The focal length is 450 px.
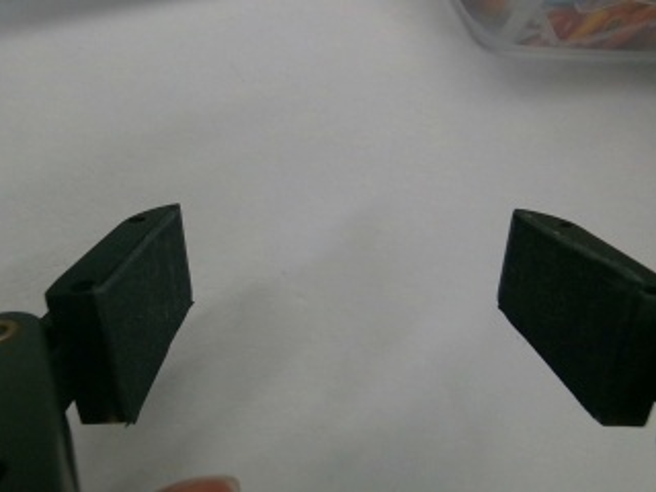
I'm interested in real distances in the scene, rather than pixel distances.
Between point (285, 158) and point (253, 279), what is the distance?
0.052 metres

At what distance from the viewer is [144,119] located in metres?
0.159

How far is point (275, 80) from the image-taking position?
0.187 meters

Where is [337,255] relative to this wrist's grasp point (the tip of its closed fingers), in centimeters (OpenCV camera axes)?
(0.1, 0.8, 4.8)

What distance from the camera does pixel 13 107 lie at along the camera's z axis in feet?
0.479

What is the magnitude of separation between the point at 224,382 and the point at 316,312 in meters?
0.036

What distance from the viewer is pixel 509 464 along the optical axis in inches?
5.43

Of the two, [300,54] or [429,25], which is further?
[429,25]

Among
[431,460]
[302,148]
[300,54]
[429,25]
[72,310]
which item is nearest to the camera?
[72,310]

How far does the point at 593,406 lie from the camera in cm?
8.3

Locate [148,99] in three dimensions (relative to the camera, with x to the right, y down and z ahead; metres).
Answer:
(-0.067, -0.055, 0.164)

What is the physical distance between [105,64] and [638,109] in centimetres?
28.1

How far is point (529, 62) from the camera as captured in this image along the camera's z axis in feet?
0.822

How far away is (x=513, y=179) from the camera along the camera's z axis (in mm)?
201

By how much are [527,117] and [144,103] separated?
0.591 feet

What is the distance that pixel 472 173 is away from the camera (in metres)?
0.195

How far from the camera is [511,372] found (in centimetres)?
15.4

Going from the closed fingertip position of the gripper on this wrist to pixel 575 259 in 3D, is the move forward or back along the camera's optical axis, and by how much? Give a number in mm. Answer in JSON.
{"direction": "back", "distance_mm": 20}

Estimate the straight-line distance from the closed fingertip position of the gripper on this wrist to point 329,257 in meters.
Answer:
0.047

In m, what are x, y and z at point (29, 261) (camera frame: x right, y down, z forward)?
(-0.086, 0.004, 0.125)

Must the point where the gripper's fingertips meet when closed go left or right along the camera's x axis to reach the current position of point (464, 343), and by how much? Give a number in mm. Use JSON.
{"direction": "right", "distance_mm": 45}

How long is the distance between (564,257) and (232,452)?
0.307 feet

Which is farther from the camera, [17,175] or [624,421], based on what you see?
[17,175]

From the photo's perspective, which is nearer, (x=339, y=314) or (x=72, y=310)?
(x=72, y=310)

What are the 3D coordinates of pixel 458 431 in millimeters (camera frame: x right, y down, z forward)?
(40, 57, 138)

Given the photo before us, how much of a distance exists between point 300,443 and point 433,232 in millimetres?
92

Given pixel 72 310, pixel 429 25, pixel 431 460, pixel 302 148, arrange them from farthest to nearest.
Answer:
pixel 429 25 → pixel 302 148 → pixel 431 460 → pixel 72 310
